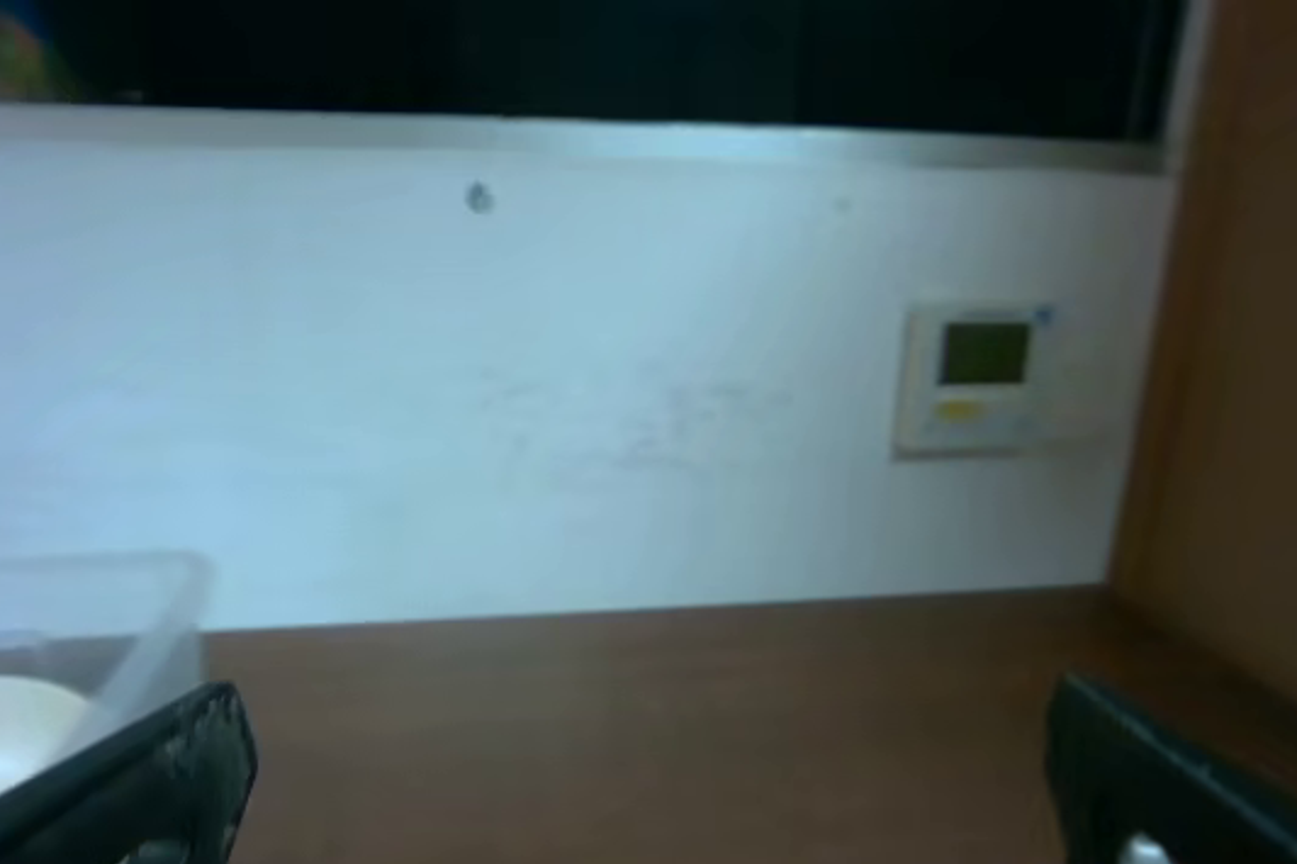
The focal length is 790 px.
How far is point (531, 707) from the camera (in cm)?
53.4
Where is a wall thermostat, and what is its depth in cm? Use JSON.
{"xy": [974, 363], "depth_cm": 67.0}
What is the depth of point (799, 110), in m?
0.629
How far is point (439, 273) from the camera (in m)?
0.586
